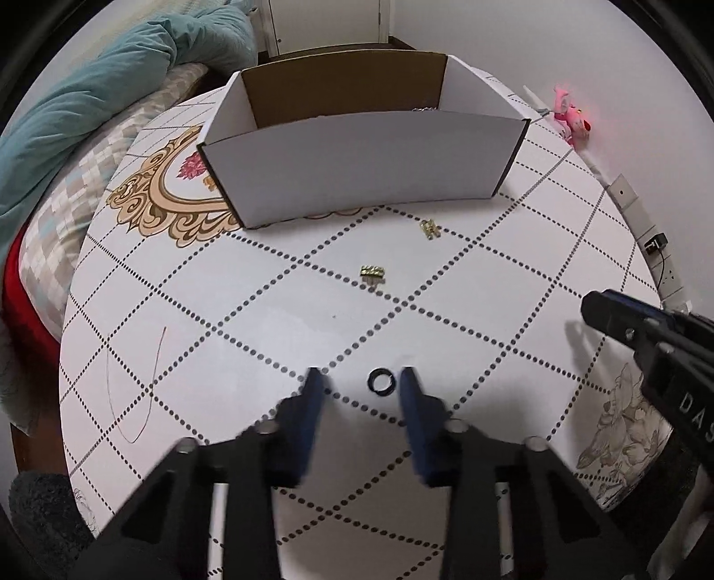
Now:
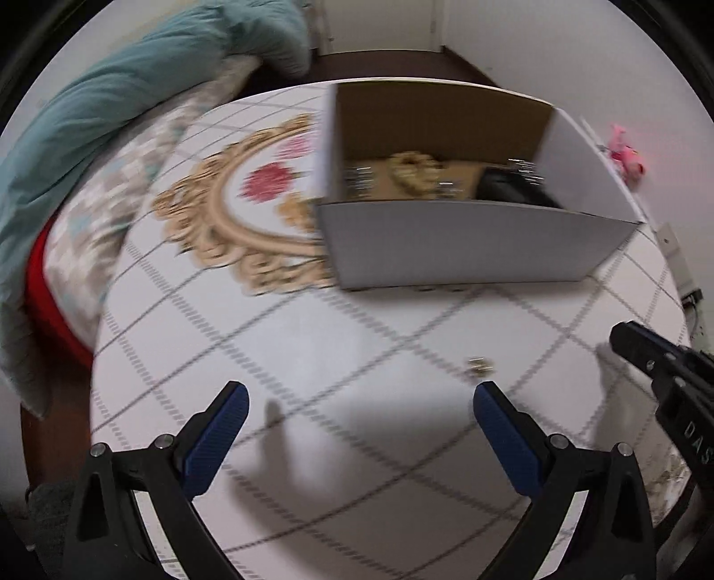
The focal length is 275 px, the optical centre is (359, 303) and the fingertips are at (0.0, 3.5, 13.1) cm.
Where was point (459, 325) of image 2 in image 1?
[350, 241]
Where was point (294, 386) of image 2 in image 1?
[205, 314]
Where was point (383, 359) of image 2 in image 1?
[278, 279]
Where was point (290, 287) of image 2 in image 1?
[207, 236]
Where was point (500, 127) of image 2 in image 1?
[400, 82]
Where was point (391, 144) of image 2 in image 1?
[299, 112]
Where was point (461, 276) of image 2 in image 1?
[352, 198]
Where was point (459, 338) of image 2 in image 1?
[350, 252]
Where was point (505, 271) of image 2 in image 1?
[396, 186]
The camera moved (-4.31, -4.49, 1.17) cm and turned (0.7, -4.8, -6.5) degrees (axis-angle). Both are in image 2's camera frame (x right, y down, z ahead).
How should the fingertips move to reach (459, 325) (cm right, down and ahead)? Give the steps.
Same point in image 1: (350, 241)
Lens distortion: small
With the camera's turn undone = (350, 241) rotated by (-0.7, 4.8, 6.5) degrees = (380, 245)
Shift in y = 245 - 325 = -80 px
Pixels from centre = 245 - 303 = -58 px
Depth = (focal length * move down - pixels from centre * move ahead) / shift = (275 * (-4.49) - (-58) * 1.17) / (-80) = (-1234.75 - (-67.86)) / (-80) = -1166.89 / (-80) = 14.6 cm
Right of the camera ~ 5.5 cm
Down from the camera ~ 1.3 cm
From the fingertips = (right, down, depth) - fingertips = (5.5, 1.3, 14.6) - (0.0, 3.5, 13.1) = (5.5, -2.2, 1.5) cm
Would closing now pinch that exact spot? no
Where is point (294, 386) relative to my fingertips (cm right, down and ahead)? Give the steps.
Same point in image 1: (205, 314)
Lens distortion: noticeable, but triangulation still works here
With the camera's turn undone = (205, 314) rotated by (-0.7, 4.8, 6.5) degrees = (233, 301)
Shift in y = 301 - 386 = -85 px
Pixels from centre = 301 - 303 = -2 px
Depth = (focal length * move down - pixels from centre * move ahead) / shift = (275 * (-4.49) - (-2) * 1.17) / (-85) = (-1234.75 - (-2.34)) / (-85) = -1232.41 / (-85) = 14.5 cm
Right of the camera ~ -3.6 cm
Down from the camera ~ 4.6 cm
From the fingertips = (right, down, depth) - fingertips = (-3.6, 4.6, 14.5) - (0.0, 3.5, 13.1) = (-3.6, 1.1, 1.4) cm
Would closing now pinch that exact spot? maybe
